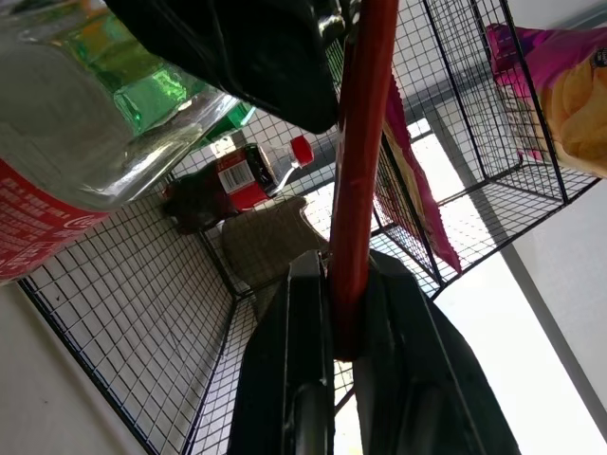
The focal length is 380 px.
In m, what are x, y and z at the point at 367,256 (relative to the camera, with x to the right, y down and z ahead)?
(0.013, 0.006, 0.073)

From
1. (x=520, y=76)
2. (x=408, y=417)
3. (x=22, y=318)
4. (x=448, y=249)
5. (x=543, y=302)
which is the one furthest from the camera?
(x=543, y=302)

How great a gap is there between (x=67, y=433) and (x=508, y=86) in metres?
0.409

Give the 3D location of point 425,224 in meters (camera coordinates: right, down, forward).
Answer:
(0.085, -0.001, 0.252)

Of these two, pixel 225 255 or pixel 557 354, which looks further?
pixel 557 354

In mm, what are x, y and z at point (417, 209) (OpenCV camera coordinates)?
(80, -11, 254)

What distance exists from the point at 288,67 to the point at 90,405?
7.61 inches

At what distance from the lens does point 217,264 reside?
426 millimetres

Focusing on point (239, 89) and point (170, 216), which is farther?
point (170, 216)

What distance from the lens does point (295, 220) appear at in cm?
47.7

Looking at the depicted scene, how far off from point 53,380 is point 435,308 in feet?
0.592

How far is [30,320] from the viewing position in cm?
17.2

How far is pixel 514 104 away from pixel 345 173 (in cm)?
34.6

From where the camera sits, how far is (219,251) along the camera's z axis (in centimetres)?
44.5

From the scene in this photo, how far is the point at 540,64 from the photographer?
0.997ft

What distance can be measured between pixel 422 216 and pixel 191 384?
201mm

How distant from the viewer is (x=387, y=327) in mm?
68

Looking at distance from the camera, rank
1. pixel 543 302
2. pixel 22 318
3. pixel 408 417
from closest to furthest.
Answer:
pixel 408 417 → pixel 22 318 → pixel 543 302

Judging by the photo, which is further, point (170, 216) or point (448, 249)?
point (170, 216)

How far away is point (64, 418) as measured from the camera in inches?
6.54

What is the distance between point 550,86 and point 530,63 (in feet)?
0.117

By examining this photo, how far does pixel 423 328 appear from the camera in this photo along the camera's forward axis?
6.5 centimetres

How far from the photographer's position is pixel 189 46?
6.2cm
